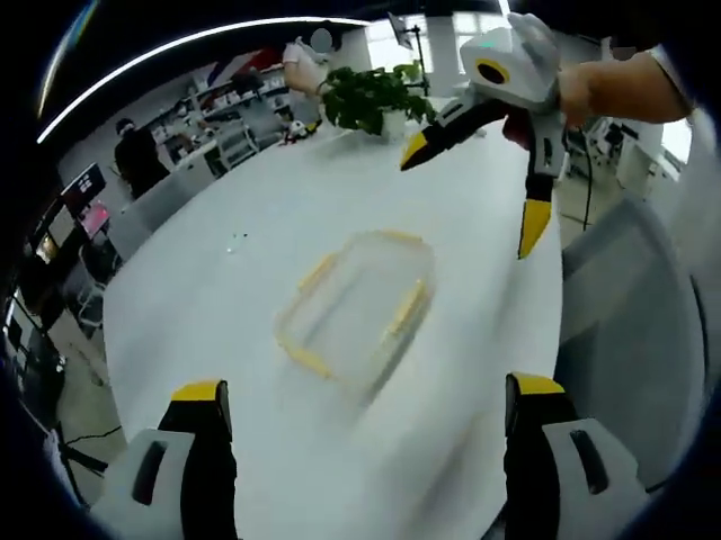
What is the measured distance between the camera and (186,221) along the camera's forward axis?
62.5 centimetres

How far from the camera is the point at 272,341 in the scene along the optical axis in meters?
0.288

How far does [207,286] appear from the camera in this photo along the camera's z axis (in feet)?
1.254

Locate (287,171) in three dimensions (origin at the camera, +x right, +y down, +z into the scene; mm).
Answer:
(-249, -312, 681)

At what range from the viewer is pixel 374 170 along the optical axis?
574mm

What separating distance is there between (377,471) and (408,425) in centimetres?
5.8

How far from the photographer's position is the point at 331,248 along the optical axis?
15.47 inches

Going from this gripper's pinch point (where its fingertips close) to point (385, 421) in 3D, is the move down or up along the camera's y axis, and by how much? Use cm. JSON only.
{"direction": "down", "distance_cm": 10.2}

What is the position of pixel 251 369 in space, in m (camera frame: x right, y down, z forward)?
(-0.147, 0.127, 0.263)

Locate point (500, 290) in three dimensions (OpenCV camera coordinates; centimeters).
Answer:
(18.1, 2.7, 28.5)

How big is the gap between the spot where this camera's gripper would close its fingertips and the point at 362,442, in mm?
139

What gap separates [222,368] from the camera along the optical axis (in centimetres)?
26.6

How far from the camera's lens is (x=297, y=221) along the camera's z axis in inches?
18.40

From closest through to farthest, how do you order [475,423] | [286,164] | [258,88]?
1. [475,423]
2. [286,164]
3. [258,88]

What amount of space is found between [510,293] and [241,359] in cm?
37.3

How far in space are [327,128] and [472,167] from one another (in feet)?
2.589

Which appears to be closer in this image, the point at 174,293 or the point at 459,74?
the point at 174,293

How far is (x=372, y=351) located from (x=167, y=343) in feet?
1.210

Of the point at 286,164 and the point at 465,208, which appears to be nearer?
the point at 465,208

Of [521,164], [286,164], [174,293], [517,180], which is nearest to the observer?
[174,293]

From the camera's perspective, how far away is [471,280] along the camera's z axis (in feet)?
1.003

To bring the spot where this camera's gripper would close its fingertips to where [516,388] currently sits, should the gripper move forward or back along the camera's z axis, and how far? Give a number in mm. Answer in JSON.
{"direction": "back", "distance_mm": 45}

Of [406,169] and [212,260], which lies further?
[212,260]

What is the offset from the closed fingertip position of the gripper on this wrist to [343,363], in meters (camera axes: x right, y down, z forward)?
(-0.024, 0.055, 0.131)

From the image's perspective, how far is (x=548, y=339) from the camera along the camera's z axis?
8.80 inches

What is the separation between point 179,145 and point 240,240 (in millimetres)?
4316

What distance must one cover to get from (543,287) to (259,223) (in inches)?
21.88
